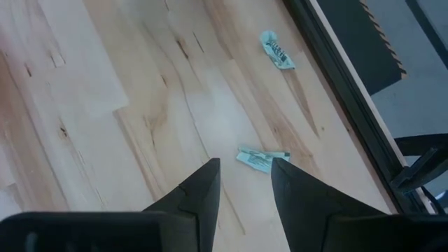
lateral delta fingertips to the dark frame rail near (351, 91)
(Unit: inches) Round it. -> 5 inches right
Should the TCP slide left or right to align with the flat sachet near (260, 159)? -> Right
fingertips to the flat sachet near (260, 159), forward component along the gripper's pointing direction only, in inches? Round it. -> About 5 inches
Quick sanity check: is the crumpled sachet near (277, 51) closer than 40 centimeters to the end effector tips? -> Yes
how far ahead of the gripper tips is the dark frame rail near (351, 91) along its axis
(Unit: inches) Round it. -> About 7 inches
